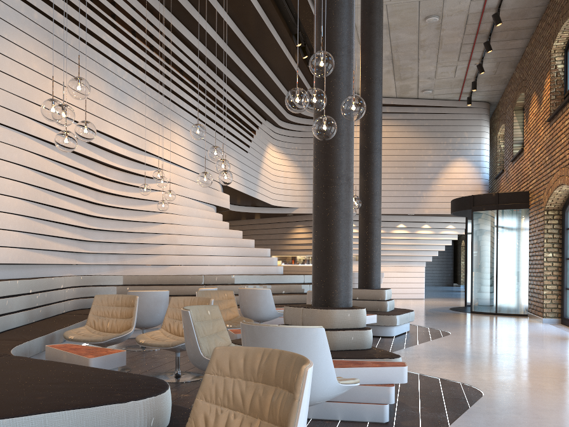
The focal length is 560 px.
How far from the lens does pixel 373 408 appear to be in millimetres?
3793

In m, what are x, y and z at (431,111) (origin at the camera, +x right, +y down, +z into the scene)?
(4.45, -3.06, 17.58)

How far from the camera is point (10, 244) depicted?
5.88 meters

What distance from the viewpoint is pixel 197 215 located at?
10.7 meters

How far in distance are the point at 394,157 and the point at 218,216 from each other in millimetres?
7869

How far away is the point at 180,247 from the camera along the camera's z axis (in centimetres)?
981

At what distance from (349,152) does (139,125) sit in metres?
4.60

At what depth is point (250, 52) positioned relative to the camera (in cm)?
1222

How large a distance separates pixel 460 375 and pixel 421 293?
44.8 ft

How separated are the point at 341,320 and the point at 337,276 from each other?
0.42 metres

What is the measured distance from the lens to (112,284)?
9109mm

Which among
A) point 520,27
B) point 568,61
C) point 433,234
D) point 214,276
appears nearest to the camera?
point 214,276

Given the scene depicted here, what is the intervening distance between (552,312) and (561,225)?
1.70 m

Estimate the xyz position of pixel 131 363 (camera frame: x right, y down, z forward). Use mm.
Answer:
(-1692, 1644, 5993)

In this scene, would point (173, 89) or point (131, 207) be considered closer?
point (131, 207)

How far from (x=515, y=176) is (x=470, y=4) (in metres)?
4.96

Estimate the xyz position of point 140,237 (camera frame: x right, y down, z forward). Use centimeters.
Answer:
(-242, 41, 931)

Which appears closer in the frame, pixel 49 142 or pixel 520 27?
pixel 49 142

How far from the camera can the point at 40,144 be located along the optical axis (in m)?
6.49

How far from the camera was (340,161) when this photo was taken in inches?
202

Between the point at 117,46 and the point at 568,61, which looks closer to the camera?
the point at 117,46

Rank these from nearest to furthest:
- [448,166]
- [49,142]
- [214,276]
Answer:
[49,142] < [214,276] < [448,166]

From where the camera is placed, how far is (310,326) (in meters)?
2.99
